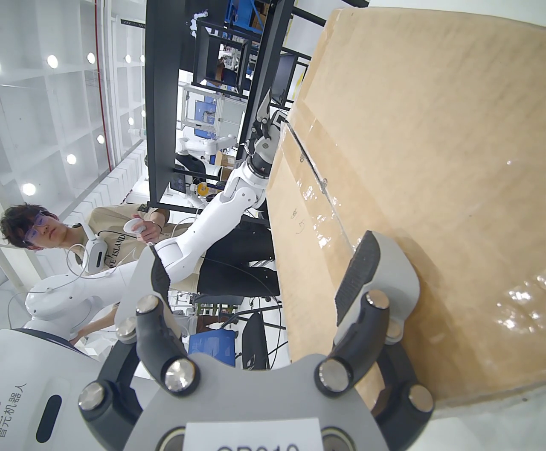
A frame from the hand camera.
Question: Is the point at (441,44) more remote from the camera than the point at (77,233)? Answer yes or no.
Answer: no

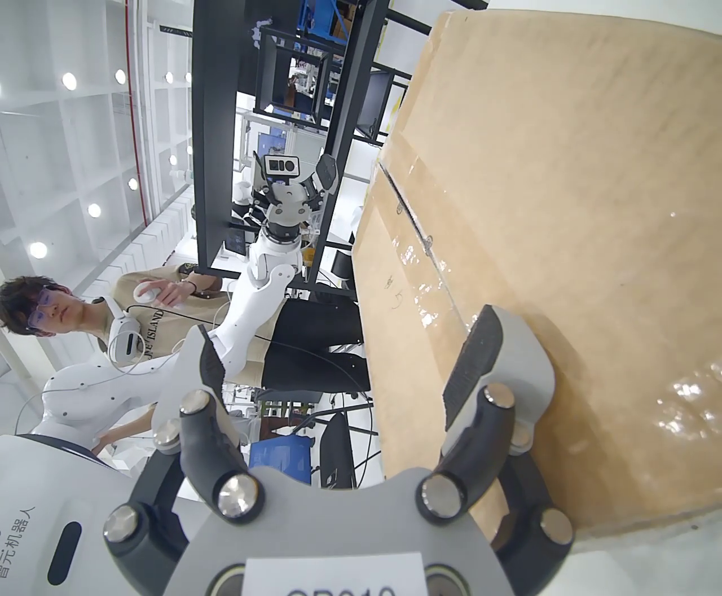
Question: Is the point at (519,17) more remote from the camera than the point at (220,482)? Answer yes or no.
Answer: yes

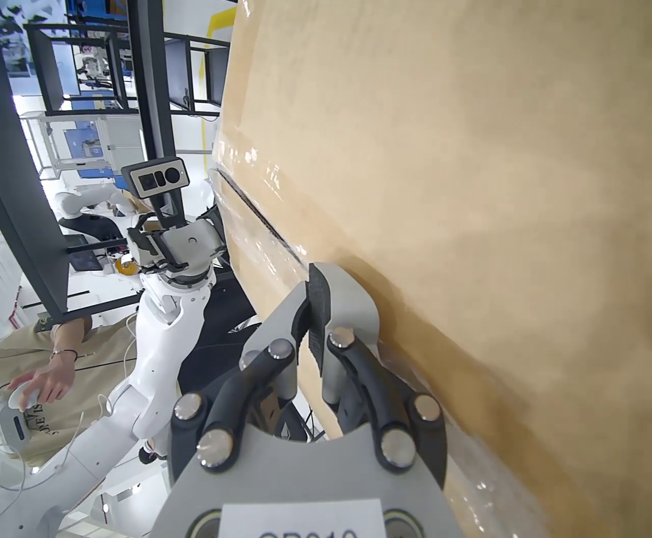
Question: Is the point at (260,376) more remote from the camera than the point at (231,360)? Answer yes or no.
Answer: no

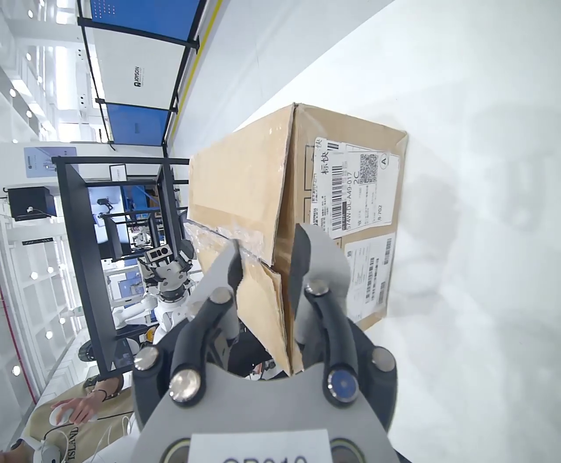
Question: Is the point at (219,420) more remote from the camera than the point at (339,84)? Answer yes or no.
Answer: no

